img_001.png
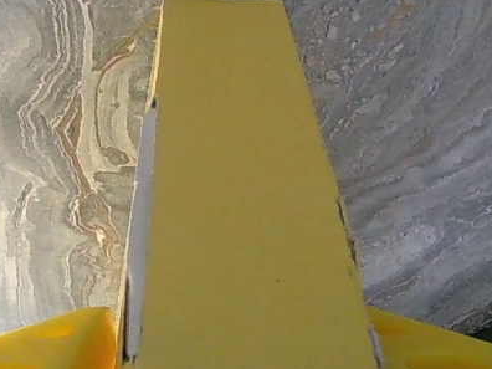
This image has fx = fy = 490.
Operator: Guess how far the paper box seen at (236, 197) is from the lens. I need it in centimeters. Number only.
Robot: 7.5
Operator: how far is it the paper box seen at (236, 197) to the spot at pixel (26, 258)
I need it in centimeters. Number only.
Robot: 15.0
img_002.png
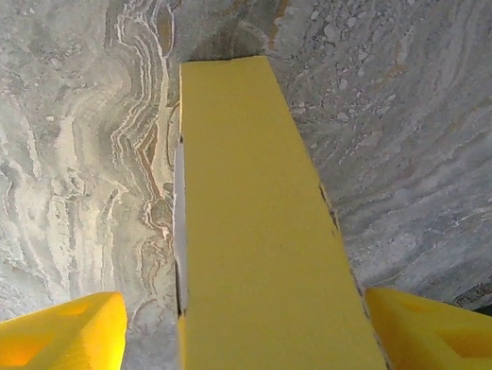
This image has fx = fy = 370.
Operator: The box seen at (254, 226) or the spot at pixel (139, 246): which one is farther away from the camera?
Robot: spot at pixel (139, 246)
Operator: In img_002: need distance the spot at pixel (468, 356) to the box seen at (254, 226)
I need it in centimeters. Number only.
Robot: 4.8
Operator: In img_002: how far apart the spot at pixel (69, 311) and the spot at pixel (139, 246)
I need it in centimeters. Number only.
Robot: 12.8
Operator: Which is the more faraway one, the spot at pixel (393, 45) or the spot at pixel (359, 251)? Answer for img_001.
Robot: spot at pixel (359, 251)
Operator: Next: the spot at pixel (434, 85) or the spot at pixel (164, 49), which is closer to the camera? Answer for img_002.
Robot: spot at pixel (164, 49)
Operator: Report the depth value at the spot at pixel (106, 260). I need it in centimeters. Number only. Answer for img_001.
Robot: 20.5
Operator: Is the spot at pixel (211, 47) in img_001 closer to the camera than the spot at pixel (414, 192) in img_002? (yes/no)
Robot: Yes.
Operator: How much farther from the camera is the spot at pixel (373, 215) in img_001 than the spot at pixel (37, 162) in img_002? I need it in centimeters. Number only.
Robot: 6.3
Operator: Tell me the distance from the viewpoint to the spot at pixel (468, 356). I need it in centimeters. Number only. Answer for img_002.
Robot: 7.3
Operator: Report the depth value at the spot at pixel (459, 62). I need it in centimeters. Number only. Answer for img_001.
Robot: 15.6
